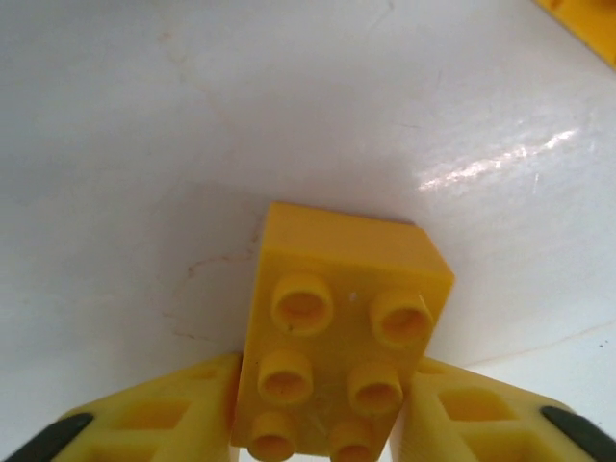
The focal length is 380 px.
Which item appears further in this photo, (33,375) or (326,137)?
(33,375)

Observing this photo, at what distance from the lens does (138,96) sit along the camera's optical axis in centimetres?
6.5

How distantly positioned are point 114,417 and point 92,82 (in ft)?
0.187

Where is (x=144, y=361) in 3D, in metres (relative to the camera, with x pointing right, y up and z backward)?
(-0.040, -0.032, -0.091)

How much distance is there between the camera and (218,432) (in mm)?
69

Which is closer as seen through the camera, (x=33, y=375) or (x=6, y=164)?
(x=6, y=164)

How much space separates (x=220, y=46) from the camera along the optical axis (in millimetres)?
62

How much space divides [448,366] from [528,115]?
0.053 metres

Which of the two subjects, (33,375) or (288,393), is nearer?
(288,393)

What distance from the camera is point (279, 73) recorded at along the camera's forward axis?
6.5 centimetres

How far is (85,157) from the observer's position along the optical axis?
0.069 m

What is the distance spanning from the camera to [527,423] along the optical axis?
0.059 meters

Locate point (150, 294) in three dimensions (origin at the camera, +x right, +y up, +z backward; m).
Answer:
(-0.035, -0.014, -0.083)

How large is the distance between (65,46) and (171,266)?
0.142 ft

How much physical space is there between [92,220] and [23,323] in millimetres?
33

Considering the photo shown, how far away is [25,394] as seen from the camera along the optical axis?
9.4cm

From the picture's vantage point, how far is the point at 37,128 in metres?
0.067
